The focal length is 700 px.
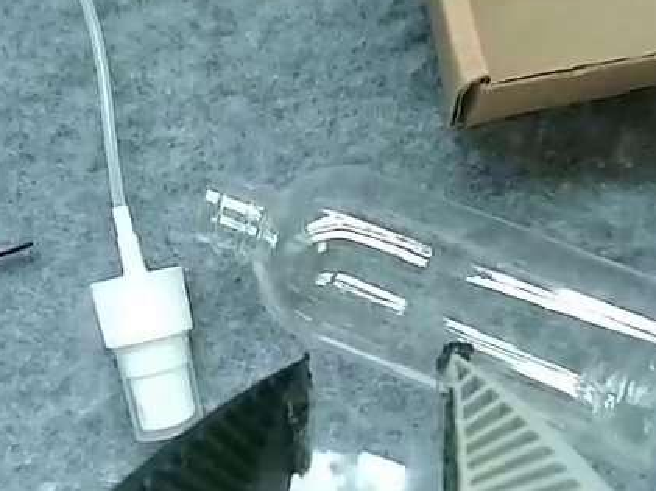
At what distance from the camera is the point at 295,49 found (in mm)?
182

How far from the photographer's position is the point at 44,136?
191 mm

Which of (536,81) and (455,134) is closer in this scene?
(536,81)

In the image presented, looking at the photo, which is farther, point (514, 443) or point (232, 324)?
point (232, 324)

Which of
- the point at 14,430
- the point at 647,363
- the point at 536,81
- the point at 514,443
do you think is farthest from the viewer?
the point at 14,430

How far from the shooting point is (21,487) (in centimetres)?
19.1

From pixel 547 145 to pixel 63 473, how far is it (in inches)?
6.04

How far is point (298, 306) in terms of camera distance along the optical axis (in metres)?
0.182

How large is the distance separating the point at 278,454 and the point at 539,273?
0.290 feet

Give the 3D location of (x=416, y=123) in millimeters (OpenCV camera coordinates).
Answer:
(22, -30, 178)

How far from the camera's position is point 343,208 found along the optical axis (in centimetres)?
18.0

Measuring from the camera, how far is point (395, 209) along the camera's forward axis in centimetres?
17.9

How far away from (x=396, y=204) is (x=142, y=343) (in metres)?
0.071

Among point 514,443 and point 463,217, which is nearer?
point 514,443

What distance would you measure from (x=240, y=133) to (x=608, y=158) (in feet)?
0.301

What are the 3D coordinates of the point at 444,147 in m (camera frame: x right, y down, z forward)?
(0.029, -0.024, 0.177)

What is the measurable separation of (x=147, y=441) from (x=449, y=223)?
0.323 ft

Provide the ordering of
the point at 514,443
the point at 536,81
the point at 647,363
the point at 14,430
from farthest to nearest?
the point at 14,430, the point at 647,363, the point at 536,81, the point at 514,443

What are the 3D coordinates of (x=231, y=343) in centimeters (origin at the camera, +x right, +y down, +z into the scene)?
(-2.5, 2.6, 18.4)

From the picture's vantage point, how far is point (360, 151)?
0.180 meters

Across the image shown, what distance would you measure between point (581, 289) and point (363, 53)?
8.0 centimetres

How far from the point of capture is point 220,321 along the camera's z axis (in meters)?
0.184

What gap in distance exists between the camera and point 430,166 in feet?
0.583
